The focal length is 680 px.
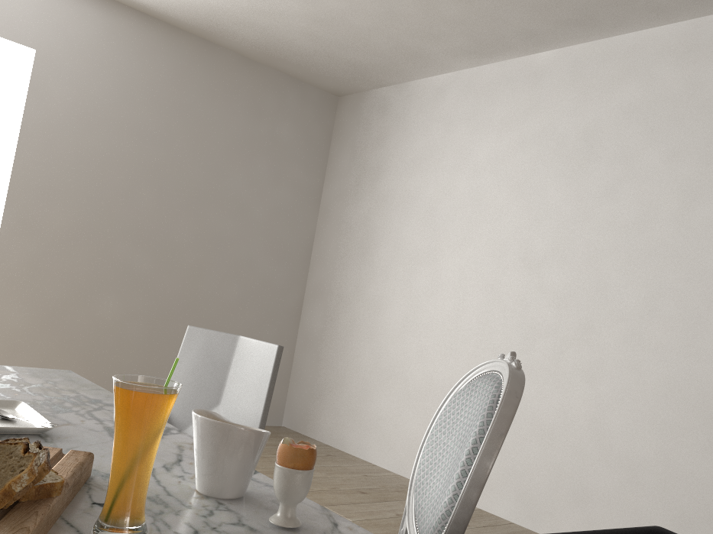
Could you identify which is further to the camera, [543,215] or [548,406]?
[543,215]

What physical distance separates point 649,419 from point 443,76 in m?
2.31

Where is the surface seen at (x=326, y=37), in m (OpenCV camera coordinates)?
(-0.17, -1.30, 3.86)

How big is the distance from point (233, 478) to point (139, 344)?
334 cm

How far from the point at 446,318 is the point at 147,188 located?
1909 millimetres

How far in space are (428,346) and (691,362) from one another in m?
1.44

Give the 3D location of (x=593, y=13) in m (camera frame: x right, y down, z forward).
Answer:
(1.07, -1.15, 3.10)

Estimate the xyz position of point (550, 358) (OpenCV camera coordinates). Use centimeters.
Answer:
(92, 44, 324)

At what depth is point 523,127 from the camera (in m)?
3.60

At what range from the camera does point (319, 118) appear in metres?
4.79

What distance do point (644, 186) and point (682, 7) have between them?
767 mm

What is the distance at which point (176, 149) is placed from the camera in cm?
411

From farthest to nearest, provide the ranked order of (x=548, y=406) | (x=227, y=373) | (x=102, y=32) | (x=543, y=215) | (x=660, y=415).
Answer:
(x=102, y=32) → (x=543, y=215) → (x=548, y=406) → (x=660, y=415) → (x=227, y=373)

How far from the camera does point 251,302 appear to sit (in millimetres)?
4510

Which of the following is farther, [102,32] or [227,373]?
[102,32]

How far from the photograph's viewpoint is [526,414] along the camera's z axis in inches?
129

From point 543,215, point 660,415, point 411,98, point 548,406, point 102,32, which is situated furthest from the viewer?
point 411,98

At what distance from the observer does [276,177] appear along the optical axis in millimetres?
4580

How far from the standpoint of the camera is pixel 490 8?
10.5 ft

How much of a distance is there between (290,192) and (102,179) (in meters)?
1.29

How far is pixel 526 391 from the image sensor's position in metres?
3.30

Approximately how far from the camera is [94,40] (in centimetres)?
376
